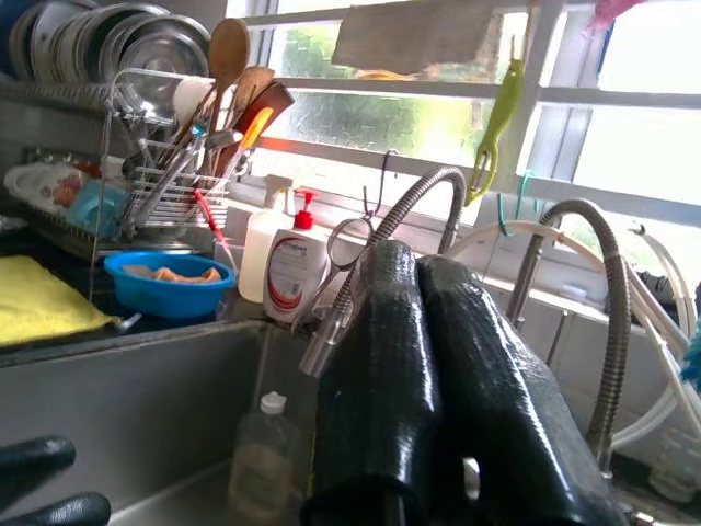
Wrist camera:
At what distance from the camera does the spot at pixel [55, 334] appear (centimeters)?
44.0 cm.
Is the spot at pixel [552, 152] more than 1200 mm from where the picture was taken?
No.
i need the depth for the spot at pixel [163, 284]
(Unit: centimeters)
52.0 cm.
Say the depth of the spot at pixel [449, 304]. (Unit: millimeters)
69 mm.
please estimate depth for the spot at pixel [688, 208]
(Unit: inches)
16.6 in.
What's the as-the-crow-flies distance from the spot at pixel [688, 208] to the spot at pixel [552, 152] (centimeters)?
17.1 cm.
